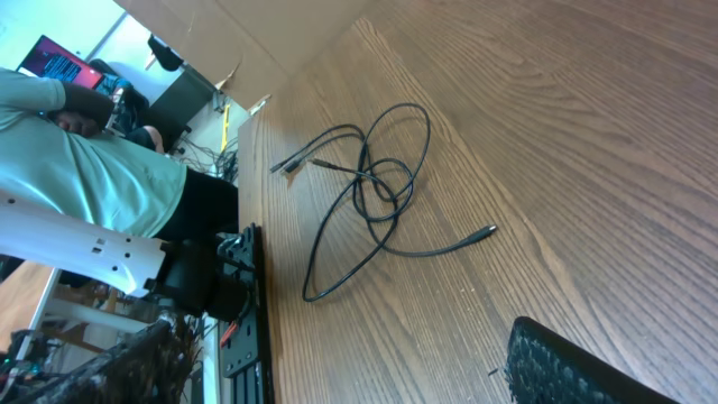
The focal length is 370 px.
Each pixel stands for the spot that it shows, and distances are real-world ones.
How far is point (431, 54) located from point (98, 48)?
4.07m

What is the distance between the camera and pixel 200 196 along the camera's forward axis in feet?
4.05

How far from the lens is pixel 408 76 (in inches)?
24.20

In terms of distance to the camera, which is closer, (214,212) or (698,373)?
(698,373)

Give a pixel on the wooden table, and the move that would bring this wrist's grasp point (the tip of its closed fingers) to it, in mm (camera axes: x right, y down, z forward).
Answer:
[583, 134], offset (239, -104, 283)

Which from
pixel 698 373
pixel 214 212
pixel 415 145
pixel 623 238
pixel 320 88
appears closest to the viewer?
pixel 698 373

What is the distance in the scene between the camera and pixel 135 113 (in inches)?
141.63

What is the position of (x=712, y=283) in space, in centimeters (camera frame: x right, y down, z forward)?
(26.0, 6.1, 26.3)

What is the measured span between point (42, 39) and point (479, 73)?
10.433ft

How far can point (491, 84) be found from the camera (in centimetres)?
48.9

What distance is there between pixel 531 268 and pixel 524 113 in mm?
195

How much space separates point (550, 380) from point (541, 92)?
43.7 centimetres

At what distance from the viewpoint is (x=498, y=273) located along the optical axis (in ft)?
1.18

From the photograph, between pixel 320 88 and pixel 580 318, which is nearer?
pixel 580 318

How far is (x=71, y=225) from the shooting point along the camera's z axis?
38.5 centimetres

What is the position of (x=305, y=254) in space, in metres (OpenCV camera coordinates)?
(-0.075, 0.082, 0.551)

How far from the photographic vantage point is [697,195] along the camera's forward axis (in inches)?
11.58

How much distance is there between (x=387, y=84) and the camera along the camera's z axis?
64.1 centimetres
